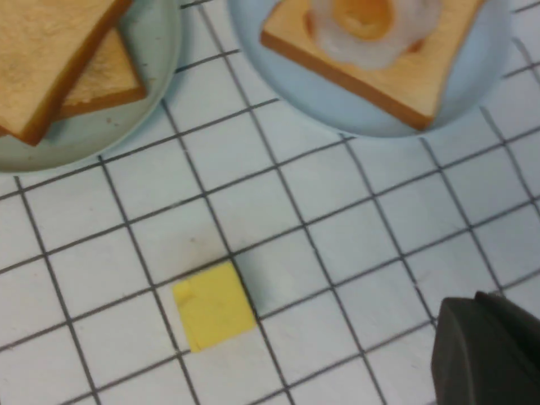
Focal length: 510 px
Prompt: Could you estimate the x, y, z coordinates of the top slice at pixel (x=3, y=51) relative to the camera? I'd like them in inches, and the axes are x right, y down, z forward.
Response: [-5.7, -3.3, 10.7]

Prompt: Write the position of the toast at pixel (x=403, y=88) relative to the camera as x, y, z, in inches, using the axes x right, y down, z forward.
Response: [3.1, -2.9, 12.3]

